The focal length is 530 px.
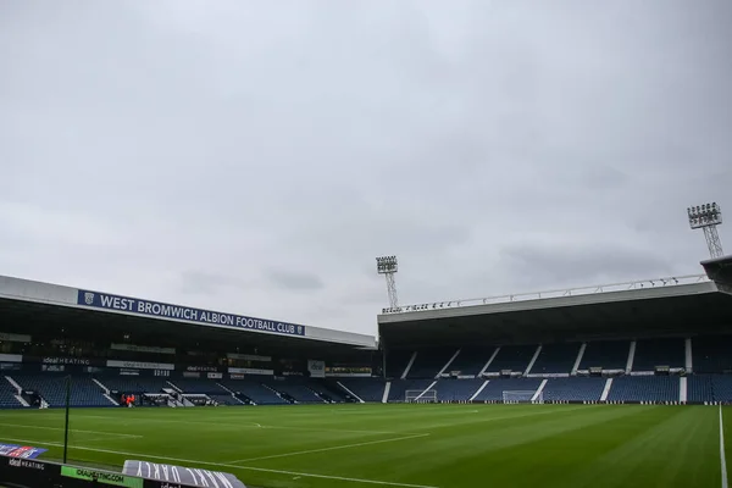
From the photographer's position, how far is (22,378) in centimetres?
4525

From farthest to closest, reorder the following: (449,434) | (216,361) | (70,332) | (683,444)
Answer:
1. (216,361)
2. (70,332)
3. (449,434)
4. (683,444)

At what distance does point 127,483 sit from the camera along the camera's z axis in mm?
8016

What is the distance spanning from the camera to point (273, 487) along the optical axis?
1154 cm

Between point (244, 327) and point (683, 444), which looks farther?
point (244, 327)

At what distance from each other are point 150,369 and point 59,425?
32914mm

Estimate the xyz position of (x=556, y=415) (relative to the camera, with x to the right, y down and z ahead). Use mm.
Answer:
(12998, 11669, 35938)

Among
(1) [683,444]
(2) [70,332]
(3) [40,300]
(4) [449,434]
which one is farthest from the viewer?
(2) [70,332]

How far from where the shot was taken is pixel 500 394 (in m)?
62.4

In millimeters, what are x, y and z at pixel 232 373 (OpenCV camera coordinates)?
(-16829, 16368, 66500)

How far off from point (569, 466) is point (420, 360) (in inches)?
2607

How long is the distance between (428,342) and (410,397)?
1141cm

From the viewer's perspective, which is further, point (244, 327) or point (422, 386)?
point (422, 386)

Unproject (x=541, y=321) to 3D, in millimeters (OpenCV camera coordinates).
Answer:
(21308, 9429, 64250)

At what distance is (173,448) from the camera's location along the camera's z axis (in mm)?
17797

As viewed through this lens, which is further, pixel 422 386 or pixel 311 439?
pixel 422 386

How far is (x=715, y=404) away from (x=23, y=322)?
202ft

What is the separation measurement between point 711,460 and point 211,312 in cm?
4265

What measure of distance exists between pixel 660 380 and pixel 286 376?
4609cm

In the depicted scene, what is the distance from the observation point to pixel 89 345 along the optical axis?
5269 cm

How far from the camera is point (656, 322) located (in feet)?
199

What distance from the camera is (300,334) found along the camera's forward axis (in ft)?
194

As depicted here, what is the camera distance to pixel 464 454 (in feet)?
54.0
